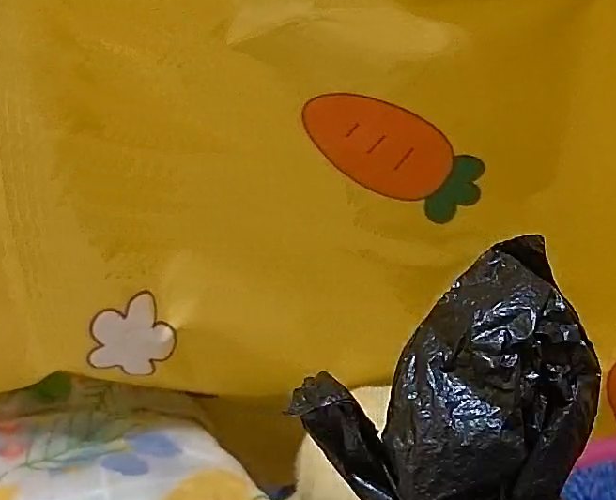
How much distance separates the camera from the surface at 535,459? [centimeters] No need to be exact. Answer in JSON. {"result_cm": 9}
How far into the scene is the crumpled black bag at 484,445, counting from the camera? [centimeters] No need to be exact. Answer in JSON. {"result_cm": 9}
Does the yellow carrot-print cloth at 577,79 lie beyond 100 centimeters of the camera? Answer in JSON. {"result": false}
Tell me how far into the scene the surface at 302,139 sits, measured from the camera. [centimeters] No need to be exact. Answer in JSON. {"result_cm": 46}
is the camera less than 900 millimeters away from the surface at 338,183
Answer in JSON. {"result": true}
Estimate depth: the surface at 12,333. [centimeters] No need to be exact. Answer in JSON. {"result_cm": 34}
